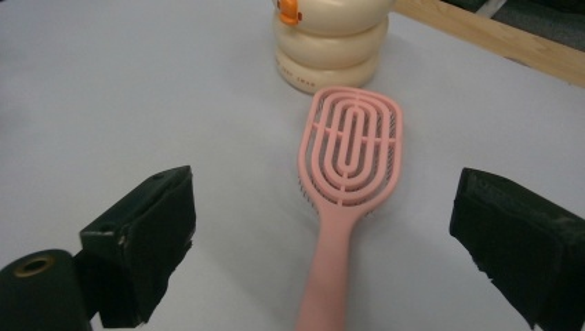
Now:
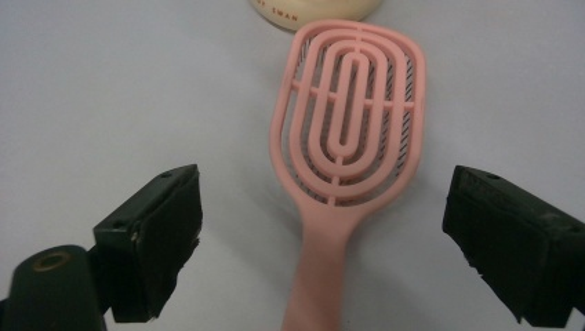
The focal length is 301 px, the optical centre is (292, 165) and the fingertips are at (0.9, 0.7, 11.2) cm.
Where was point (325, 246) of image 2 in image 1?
[334, 236]
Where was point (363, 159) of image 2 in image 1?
[362, 174]
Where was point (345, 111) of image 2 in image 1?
[349, 143]
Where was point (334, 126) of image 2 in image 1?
[341, 153]
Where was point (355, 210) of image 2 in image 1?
[356, 209]
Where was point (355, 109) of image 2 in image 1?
[355, 143]
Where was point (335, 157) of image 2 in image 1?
[342, 173]
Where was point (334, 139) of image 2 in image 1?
[341, 161]
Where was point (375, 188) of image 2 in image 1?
[370, 193]
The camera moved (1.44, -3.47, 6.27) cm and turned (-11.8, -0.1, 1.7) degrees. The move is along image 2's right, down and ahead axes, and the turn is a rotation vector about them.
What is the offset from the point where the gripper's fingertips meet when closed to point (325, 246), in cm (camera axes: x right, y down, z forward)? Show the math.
Same point in image 1: (334, 236)
Lens distortion: small
Without the rotation = (334, 236) rotated by (11.8, 0.1, -1.7) degrees = (335, 172)
Disparity in y = 172 − 246 = -74 px
Pixels from centre = 172 − 165 = 7 px
Depth = (focal length × move down − pixels from centre × move ahead) ÷ disparity = (301 × (-3.47) − 7 × 6.27) ÷ (-74) = (-1044.47 − 43.89) ÷ (-74) = -1088.36 ÷ (-74) = 14.7 cm
Right of the camera = (x − centre x) × depth ÷ focal length = (325 − 292) × 14.7 ÷ 301 = 1.6 cm
Down from the camera = (y − centre y) × depth ÷ focal length = (246 − 165) × 14.7 ÷ 301 = 4.0 cm
From the fingertips = (right, down, depth) − fingertips = (1.6, 4.0, 14.7) − (0.9, 0.7, 11.2) = (0.7, 3.3, 3.5) cm
Between the fingers? no
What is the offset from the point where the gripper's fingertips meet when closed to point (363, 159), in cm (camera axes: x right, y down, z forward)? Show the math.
Same point in image 1: (362, 174)
Lens distortion: small
Without the rotation = (362, 174) rotated by (11.8, 0.1, -1.7) degrees = (363, 109)
Disparity in y = 109 − 159 = -50 px
Pixels from centre = 109 − 165 = -56 px
Depth = (focal length × move down − pixels from centre × move ahead) ÷ disparity = (301 × (-3.47) − (-56) × 6.27) ÷ (-50) = (-1044.47 − (-351.12)) ÷ (-50) = -693.35 ÷ (-50) = 13.9 cm
Right of the camera = (x − centre x) × depth ÷ focal length = (363 − 292) × 13.9 ÷ 301 = 3.3 cm
Down from the camera = (y − centre y) × depth ÷ focal length = (159 − 165) × 13.9 ÷ 301 = -0.3 cm
From the fingertips = (right, down, depth) − fingertips = (3.3, -0.3, 13.9) − (0.9, 0.7, 11.2) = (2.4, -1.0, 2.7) cm
Between the fingers? no
